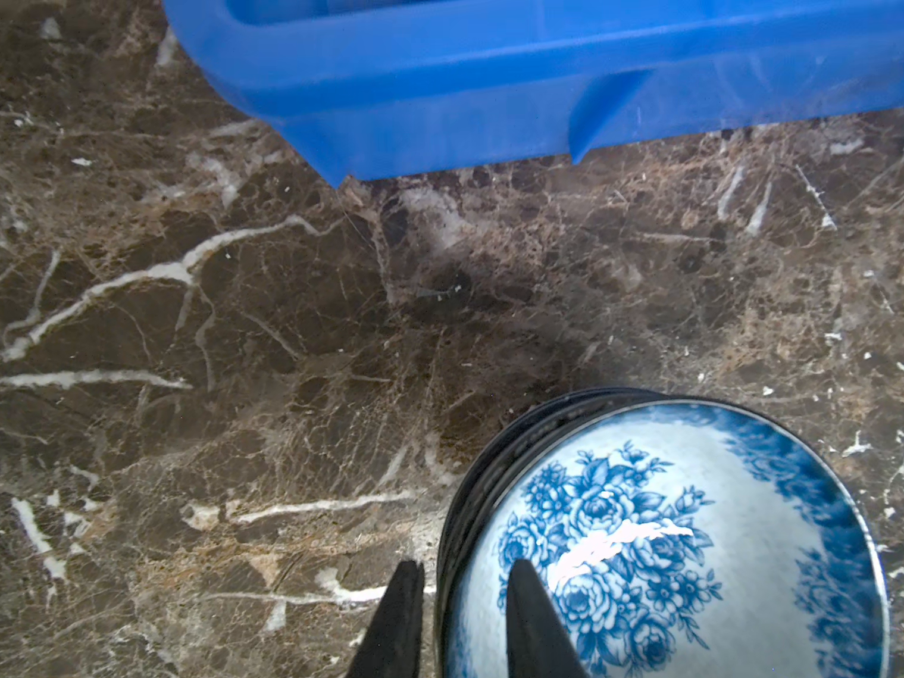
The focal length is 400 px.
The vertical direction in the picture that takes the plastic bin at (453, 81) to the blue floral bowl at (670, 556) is down.
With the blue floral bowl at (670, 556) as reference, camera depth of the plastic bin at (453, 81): closer.
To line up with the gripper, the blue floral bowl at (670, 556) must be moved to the left in this image.
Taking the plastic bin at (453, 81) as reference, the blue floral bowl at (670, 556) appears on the right side in the photo.
